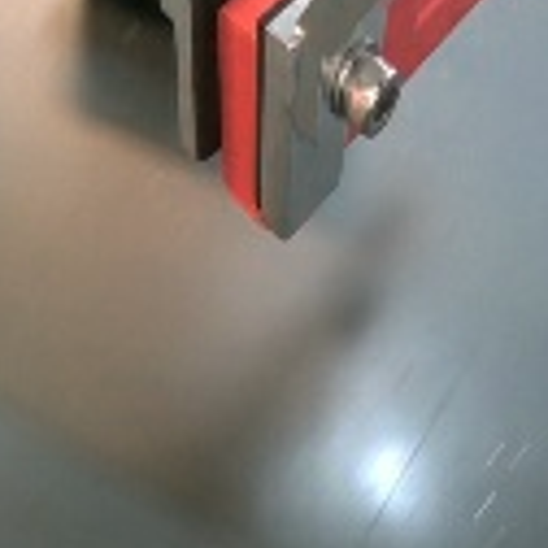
How far is the surface at column 297, row 280 from where the picture was taken? Reply in plain English. Answer: Around 22.9 centimetres.
For my depth test, please say which of the surface at column 158, row 215 and the surface at column 450, row 93 is the farther object. Reply in plain English. Answer: The surface at column 450, row 93 is deeper.
how far away is the surface at column 132, row 397 from the camera in this shot
Reply in plain English. Answer: It's roughly 20.6 centimetres from the lens.
is the surface at column 197, row 241 closer than 10 centimetres to the camera Answer: nope
How far from the camera would you say the surface at column 10, row 41 is? Reply in plain English. Answer: About 26.3 centimetres.
Give me the range from the camera to the surface at column 158, row 58. Reply in plain English. Answer: The camera is 26.5 centimetres from the surface at column 158, row 58.
Give me the direct distance from the surface at column 158, row 215 to the surface at column 450, row 93. Reply in plain English. Answer: About 12.1 centimetres.
